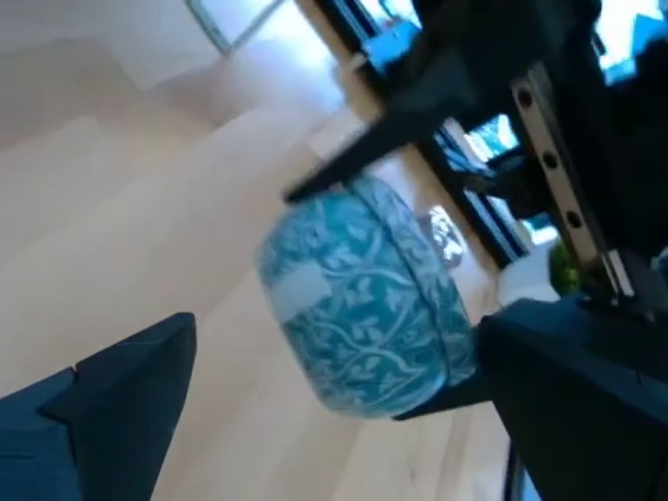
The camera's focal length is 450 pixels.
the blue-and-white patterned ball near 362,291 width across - 4 cm
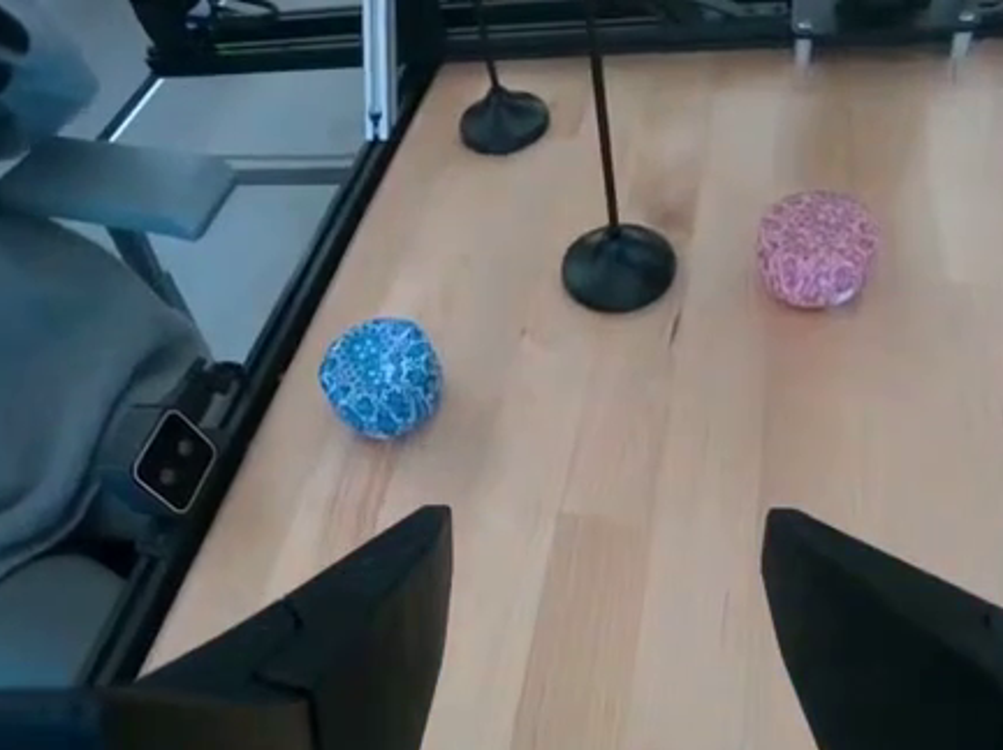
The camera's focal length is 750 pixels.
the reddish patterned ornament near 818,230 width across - 6 cm
